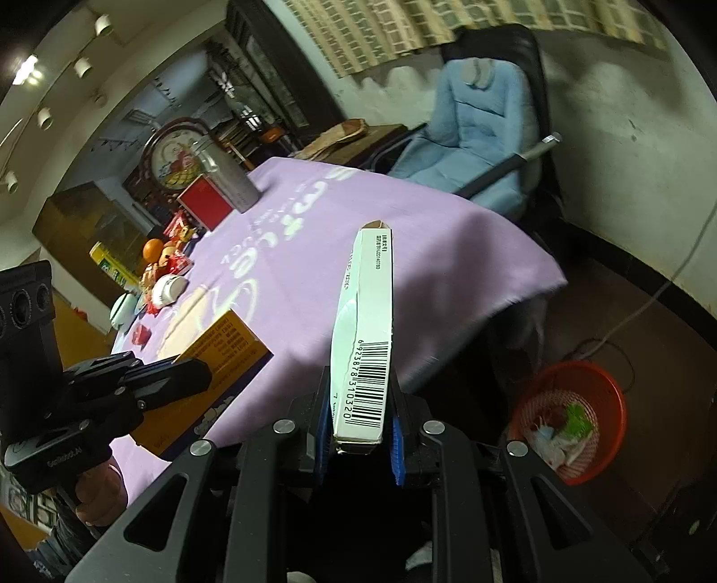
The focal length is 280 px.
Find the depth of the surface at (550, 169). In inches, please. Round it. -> Around 19 inches.
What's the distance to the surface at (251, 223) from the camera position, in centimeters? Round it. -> Around 48 centimeters.
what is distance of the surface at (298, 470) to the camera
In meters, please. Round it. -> Around 0.06 meters.
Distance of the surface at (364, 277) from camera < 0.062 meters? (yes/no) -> No.
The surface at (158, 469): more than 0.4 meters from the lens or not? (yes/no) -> No.
